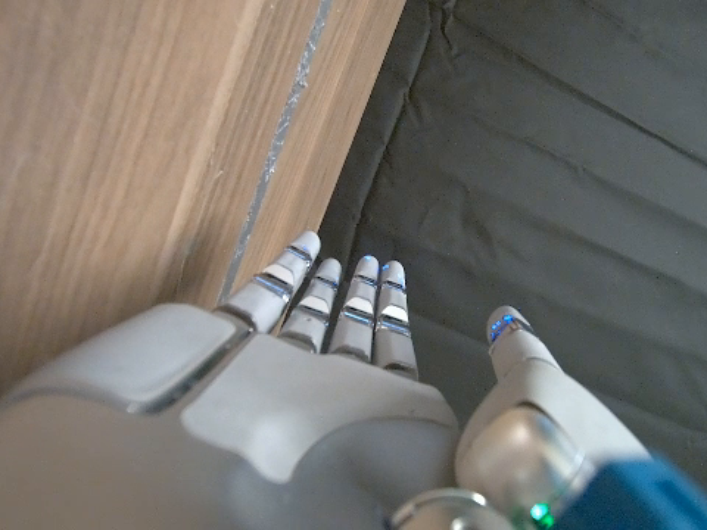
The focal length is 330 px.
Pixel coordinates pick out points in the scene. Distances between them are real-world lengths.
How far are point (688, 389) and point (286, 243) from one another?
0.666 meters

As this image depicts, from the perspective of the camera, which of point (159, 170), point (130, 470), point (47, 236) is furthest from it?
point (159, 170)

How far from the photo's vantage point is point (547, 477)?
0.161 ft

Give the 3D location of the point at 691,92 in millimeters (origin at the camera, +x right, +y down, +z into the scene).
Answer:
(503, -239, 431)

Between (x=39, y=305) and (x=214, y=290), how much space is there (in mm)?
126

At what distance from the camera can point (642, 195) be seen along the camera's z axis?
450mm

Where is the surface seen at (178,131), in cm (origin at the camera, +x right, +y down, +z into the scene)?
(-7.2, -5.2, 15.5)

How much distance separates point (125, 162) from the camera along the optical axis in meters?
0.136

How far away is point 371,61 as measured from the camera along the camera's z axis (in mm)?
412

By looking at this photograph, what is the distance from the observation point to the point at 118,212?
142 millimetres

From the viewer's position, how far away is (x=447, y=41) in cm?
46.9

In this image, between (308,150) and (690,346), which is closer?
(308,150)

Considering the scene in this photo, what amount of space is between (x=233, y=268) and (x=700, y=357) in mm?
697

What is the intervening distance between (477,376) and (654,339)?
0.293 m

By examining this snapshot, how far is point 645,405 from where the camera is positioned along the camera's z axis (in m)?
0.476

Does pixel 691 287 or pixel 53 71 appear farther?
pixel 691 287

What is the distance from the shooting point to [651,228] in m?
0.452

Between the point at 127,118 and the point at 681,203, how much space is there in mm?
664

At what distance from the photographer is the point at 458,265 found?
493mm

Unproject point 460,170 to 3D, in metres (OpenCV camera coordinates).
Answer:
(0.163, -0.132, 0.481)

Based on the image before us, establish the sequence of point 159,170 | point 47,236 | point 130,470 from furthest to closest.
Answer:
point 159,170, point 47,236, point 130,470

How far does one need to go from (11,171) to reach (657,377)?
2.364 feet
